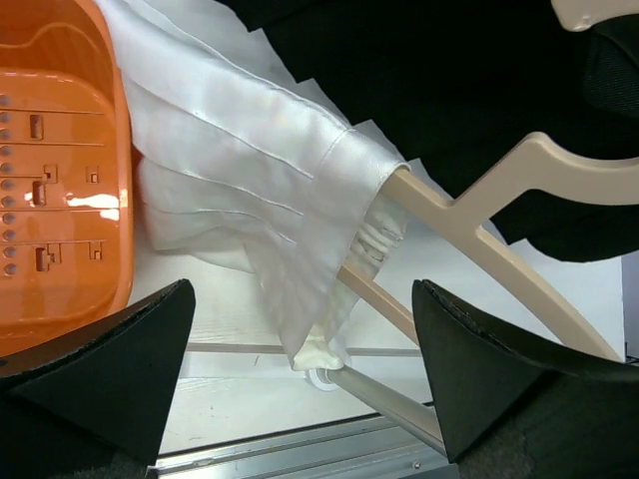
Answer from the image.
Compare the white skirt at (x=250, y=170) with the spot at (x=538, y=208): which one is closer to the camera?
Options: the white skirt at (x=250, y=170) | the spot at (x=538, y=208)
the white skirt at (x=250, y=170)

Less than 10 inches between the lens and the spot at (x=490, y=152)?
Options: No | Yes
No

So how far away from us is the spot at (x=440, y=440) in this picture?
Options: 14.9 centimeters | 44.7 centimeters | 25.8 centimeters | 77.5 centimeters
25.8 centimeters

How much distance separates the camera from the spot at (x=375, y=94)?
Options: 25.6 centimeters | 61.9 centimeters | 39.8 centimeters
39.8 centimeters

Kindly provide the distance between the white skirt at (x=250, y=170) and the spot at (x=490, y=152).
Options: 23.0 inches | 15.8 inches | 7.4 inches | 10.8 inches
10.8 inches

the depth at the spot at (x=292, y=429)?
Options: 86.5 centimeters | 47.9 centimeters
47.9 centimeters

